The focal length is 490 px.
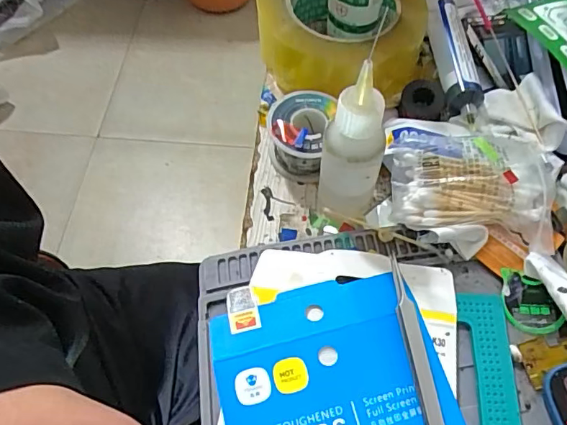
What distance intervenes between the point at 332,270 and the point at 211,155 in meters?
1.019

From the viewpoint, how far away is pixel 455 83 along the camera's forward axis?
331 millimetres

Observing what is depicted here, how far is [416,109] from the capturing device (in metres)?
0.340

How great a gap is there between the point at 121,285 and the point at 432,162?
0.361 meters

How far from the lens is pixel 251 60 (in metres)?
1.483

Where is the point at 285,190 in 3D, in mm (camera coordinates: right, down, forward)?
(2, -15, 327)

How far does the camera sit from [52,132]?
4.234 feet

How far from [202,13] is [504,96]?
1.387 meters

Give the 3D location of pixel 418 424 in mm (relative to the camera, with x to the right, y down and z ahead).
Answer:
(68, 106, 238)

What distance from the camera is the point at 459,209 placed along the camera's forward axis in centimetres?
28.0

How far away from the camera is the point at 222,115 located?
4.288 feet

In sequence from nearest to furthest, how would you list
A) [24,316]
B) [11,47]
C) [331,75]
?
[24,316], [331,75], [11,47]

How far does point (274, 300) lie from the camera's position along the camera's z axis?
27.5 centimetres

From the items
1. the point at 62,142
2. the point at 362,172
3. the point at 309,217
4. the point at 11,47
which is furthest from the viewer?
the point at 11,47

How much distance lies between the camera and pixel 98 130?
4.249 ft

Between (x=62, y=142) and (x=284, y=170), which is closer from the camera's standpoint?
(x=284, y=170)

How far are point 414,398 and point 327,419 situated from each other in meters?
0.047

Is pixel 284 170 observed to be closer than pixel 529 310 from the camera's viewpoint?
No

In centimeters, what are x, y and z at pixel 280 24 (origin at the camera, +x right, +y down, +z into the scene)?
(-0.1, -13.5, 35.4)

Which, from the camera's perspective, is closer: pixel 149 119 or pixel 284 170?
pixel 284 170

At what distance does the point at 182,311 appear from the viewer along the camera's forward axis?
1.708 feet

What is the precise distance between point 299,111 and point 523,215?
154 millimetres

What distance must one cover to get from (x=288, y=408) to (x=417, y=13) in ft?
0.908
